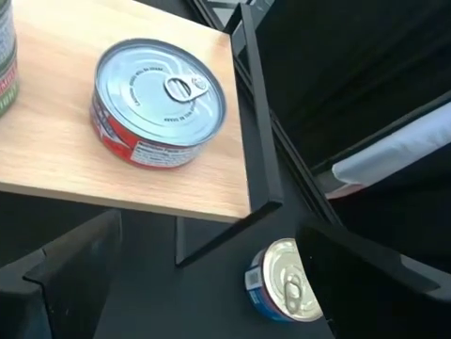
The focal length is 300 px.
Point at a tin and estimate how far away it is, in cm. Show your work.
Position in the image: (157, 109)
Opposite edges: (93, 95), (225, 115)
Apparent size = sqrt((225 - 93)^2 + (115 - 95)^2) = 134 px
Actual size ≈ 8.4 cm
Distance = focal length * actual size / apparent size = 300 * 8.4 / 134 = 18.8 cm
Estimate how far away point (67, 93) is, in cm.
20.0
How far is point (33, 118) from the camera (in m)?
0.183
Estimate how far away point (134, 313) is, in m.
0.289
